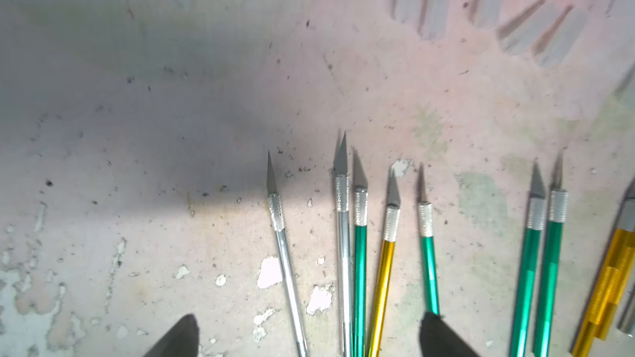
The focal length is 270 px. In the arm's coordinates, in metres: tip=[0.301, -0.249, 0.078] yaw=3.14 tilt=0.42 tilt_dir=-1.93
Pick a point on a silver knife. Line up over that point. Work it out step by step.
Silver knife: pixel (286, 262)
Spot straight below the gripper: (291, 243)
Gap right in the image: about -0.003 m
Gap up in the image: about -0.011 m
Image right, in the arm's axes = (cos(yaw), sin(yaw)) = (cos(3.14), sin(3.14)) = (-1.000, 0.002)
Image up, in the arm's axes = (-sin(yaw), cos(yaw)) = (-0.002, -1.000)
Move = gap right * image right + gap up * image up = -0.003 * (-1.000, 0.002) + (-0.011) * (-0.002, -1.000) = (0.003, 0.011) m
New position = tip + move = (0.301, -0.249) + (0.003, 0.011) = (0.304, -0.238) m
Length of the move = sqrt(0.003^2 + 0.011^2) = 0.011 m
Lined up before moving (within 0.02 m)? 0.011 < 0.02, so yes
